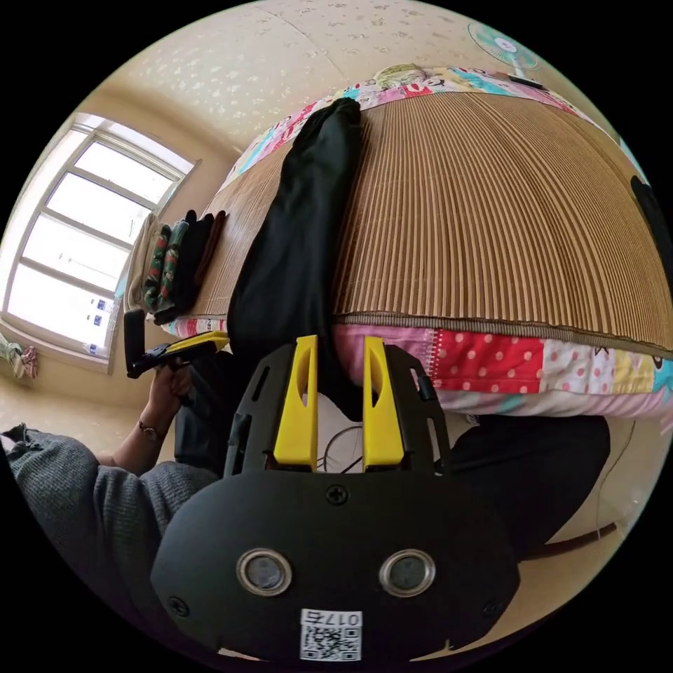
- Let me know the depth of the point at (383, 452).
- About 6.0 cm.
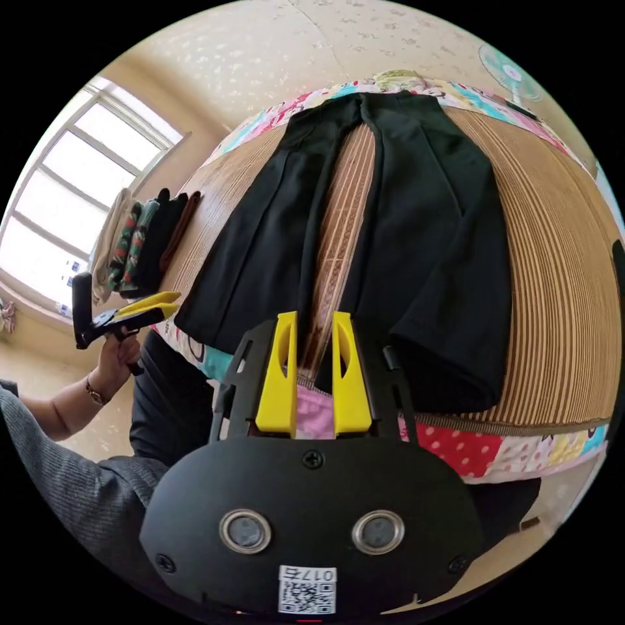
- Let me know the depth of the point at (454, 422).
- About 10.4 cm.
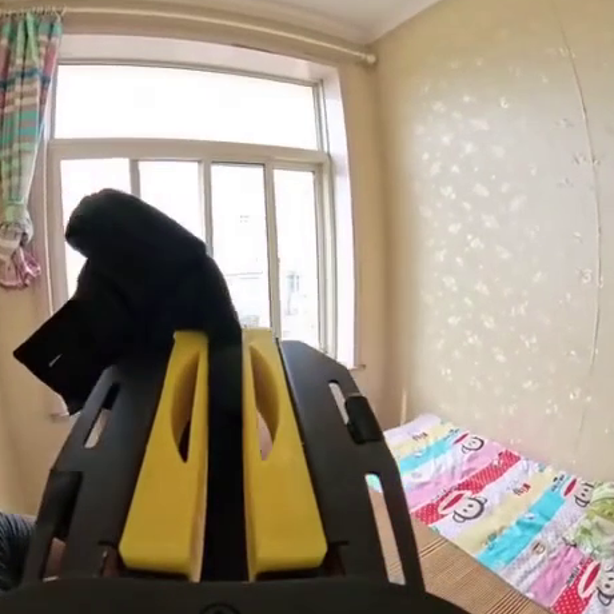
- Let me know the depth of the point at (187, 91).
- About 192.6 cm.
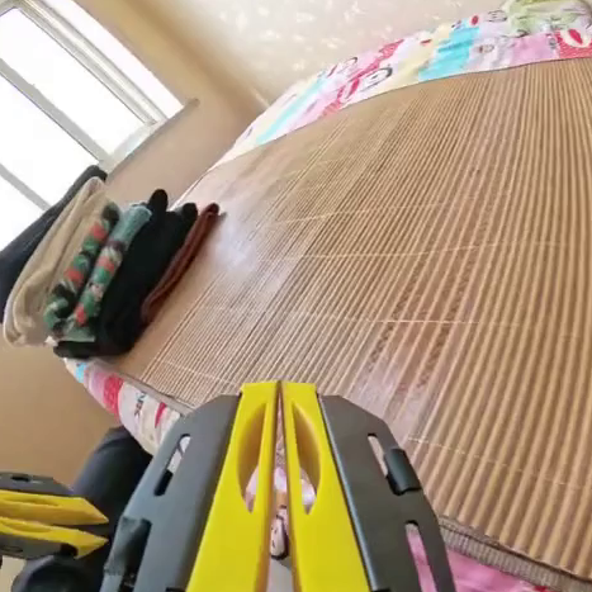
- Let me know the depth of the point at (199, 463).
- About 7.7 cm.
